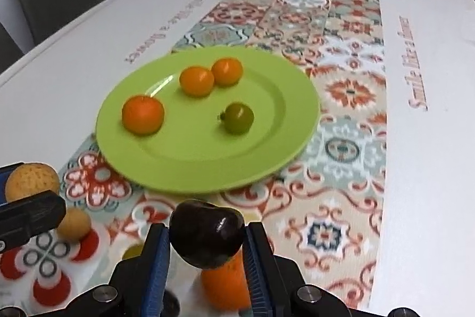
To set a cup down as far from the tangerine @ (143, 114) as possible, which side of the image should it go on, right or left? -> right
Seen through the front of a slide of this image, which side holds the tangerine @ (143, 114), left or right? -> left
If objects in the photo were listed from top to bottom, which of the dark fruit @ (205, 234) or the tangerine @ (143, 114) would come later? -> the dark fruit
